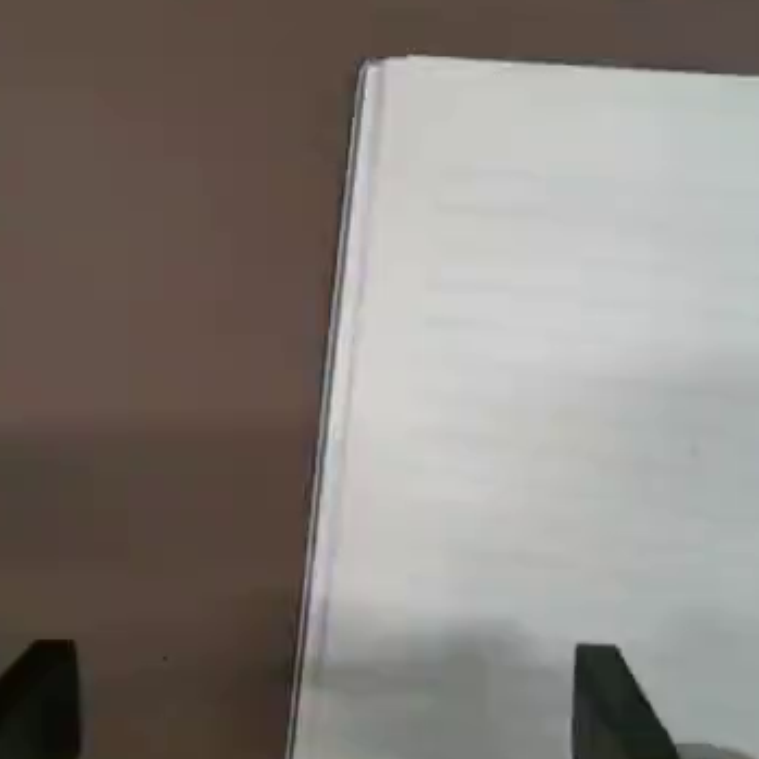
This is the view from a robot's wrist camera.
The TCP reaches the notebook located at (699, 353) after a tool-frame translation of 76 millimeters to the right, 53 millimeters up and 30 millimeters forward.
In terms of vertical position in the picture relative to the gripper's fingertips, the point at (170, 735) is further down.
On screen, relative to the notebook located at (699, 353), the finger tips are lower.
